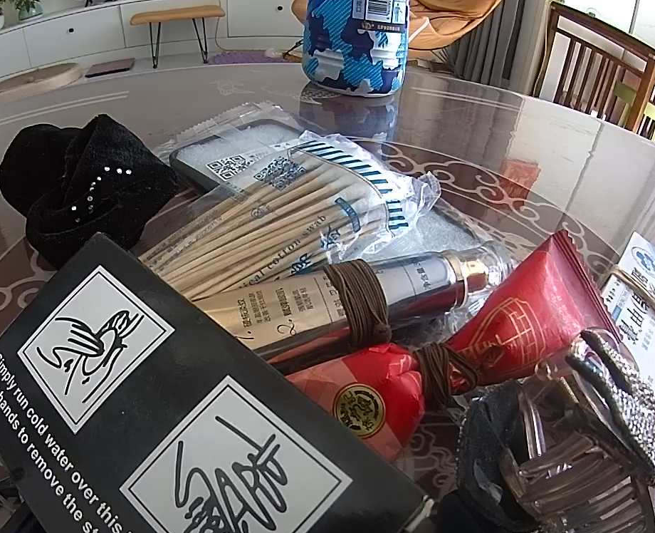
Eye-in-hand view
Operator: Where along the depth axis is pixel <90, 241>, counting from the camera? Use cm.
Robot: 10.1 centimetres
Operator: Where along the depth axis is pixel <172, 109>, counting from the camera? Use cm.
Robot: 29.9 centimetres
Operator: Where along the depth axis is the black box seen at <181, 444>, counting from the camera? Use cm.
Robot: 6.9 centimetres
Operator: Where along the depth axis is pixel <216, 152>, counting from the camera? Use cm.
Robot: 22.2 centimetres
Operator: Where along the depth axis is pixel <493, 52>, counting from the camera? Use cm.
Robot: 220.2 centimetres
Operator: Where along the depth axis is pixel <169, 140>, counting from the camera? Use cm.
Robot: 25.8 centimetres
